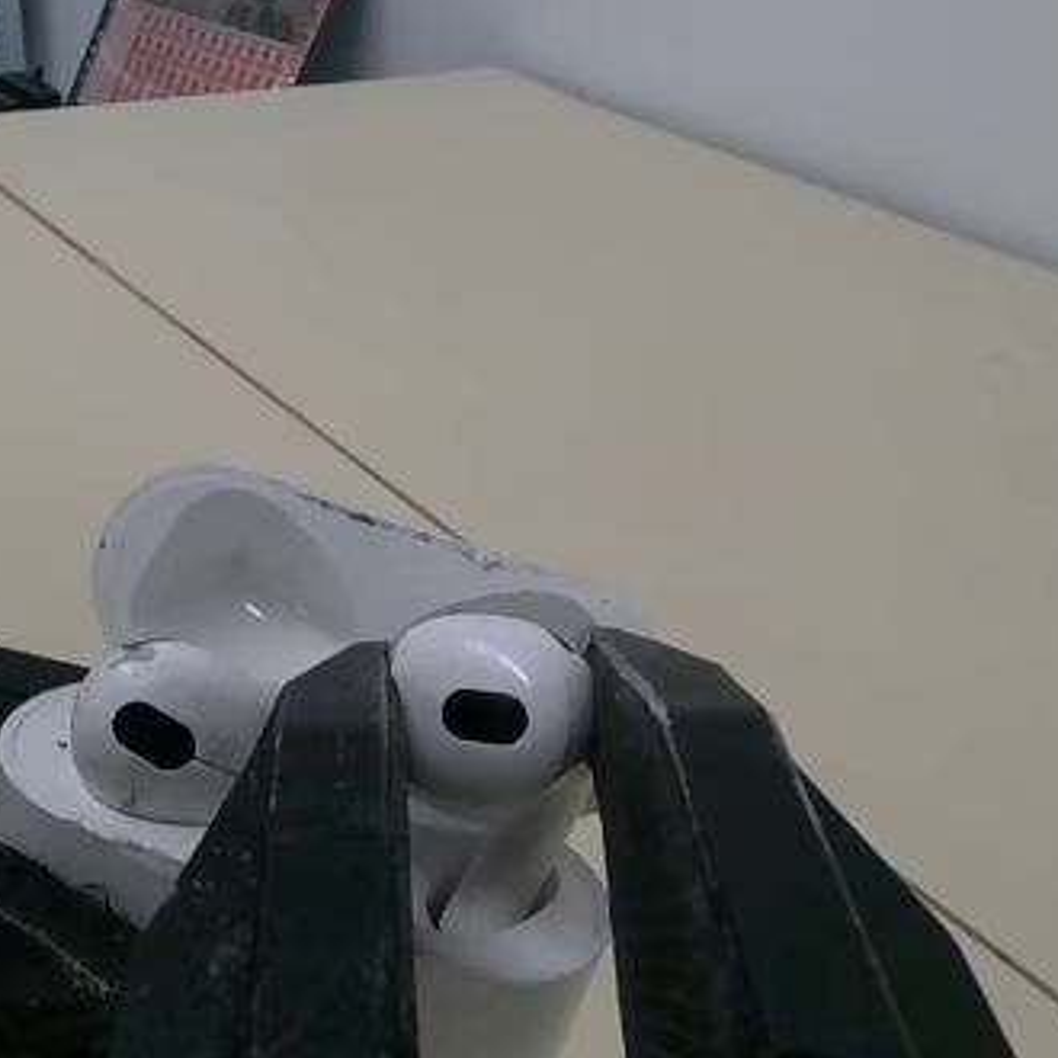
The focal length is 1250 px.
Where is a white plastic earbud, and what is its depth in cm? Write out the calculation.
Position in the image: (168, 716)
Opposite edges: (121, 809), (201, 648)
Size in pixels = √((201 − 121)² + (809 − 648)²) = 180 px
Actual size ≈ 1.5 cm
Distance from the camera = focal length × actual size / size in pixels = 1250 × 1.5 / 180 = 10.4 cm
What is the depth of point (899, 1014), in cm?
6.1
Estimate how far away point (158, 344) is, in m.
0.482
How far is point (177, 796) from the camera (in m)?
0.104
